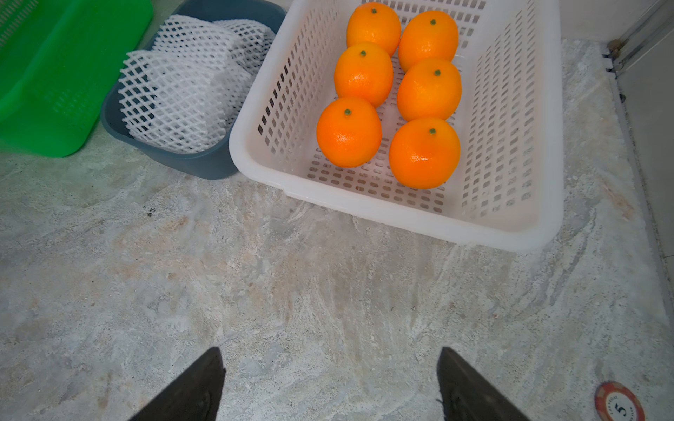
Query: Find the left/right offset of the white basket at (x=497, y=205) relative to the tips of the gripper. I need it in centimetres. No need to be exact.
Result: right 16 centimetres
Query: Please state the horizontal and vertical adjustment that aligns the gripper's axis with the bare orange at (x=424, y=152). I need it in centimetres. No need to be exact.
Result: right 10 centimetres / up 4 centimetres
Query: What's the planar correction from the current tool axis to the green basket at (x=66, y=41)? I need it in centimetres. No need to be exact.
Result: left 31 centimetres / up 14 centimetres
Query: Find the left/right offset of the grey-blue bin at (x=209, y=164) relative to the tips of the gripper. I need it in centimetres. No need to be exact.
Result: left 13 centimetres
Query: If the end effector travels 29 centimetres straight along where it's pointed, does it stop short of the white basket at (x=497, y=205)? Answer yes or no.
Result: no
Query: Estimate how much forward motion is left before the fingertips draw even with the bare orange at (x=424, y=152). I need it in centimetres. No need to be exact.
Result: approx. 19 centimetres
